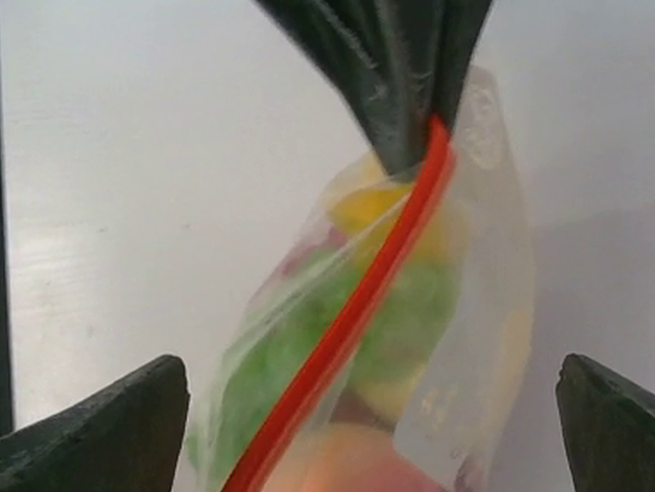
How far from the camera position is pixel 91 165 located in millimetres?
409

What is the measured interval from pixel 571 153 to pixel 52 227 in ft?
1.040

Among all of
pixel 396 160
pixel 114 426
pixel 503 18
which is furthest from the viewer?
pixel 503 18

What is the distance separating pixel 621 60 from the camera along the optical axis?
0.443 meters

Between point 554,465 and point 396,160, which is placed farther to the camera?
point 554,465

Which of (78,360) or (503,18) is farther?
(503,18)

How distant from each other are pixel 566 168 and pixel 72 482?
0.383 m

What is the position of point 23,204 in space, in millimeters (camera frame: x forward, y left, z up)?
(400, 174, 23)

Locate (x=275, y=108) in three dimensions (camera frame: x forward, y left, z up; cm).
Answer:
(42.3, 3.1, 8.4)

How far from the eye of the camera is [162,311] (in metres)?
0.382

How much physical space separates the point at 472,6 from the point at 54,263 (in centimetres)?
31.6

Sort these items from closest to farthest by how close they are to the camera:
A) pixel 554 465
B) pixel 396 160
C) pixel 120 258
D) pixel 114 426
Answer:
pixel 114 426, pixel 396 160, pixel 554 465, pixel 120 258

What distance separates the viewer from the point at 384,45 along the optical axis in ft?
0.488

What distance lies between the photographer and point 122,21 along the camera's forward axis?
439mm

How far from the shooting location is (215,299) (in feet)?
1.263

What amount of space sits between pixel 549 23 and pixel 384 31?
360 millimetres

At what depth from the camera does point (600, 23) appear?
0.452 m

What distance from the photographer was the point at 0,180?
0.405 meters

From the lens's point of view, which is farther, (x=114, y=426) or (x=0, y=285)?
(x=0, y=285)

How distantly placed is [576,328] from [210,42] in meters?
0.287

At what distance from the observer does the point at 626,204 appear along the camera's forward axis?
41.1 centimetres

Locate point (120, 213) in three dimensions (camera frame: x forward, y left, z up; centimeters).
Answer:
(39.9, 11.9, 1.8)

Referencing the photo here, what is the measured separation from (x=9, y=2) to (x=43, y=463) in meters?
0.427
